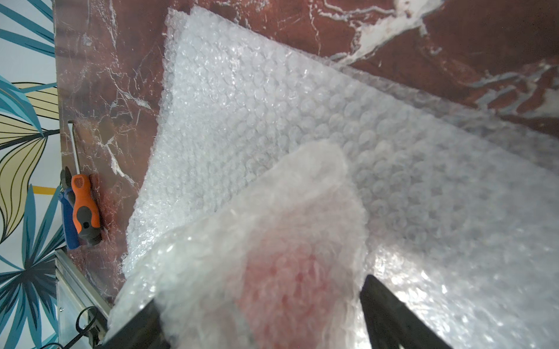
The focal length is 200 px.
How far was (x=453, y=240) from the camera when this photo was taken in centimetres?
11.0

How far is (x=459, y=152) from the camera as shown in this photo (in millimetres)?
105

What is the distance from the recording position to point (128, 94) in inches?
9.82

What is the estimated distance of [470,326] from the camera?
110 millimetres

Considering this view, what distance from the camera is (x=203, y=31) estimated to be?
0.172 meters

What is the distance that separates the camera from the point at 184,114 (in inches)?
7.37

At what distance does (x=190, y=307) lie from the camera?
0.069 meters

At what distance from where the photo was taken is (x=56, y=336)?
51.9 centimetres

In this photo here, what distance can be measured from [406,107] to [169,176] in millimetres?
213

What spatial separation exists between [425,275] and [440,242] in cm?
2.0

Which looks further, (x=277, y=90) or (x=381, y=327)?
(x=277, y=90)

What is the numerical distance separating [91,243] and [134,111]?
235 millimetres

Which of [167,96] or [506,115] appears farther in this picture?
[167,96]

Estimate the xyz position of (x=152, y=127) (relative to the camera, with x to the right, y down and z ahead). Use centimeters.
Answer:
(-15.1, -5.2, 23.2)

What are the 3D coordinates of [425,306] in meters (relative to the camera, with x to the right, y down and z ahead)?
(0.085, 0.071, 0.118)

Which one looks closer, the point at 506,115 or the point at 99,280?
the point at 506,115

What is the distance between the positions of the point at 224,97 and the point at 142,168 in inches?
6.61
